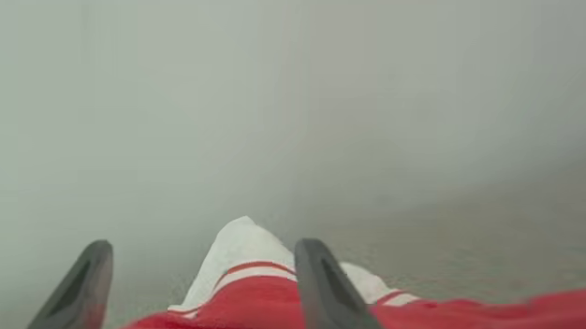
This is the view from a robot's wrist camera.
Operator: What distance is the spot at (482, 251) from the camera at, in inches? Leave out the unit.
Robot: 10.8
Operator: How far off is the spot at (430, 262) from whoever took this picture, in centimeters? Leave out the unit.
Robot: 26.8
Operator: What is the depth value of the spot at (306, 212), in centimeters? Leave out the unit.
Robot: 45.2
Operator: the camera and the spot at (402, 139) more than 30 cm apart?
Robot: yes
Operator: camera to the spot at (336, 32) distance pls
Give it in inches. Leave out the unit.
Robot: 15.5
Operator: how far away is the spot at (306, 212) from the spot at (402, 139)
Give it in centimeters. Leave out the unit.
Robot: 11.0
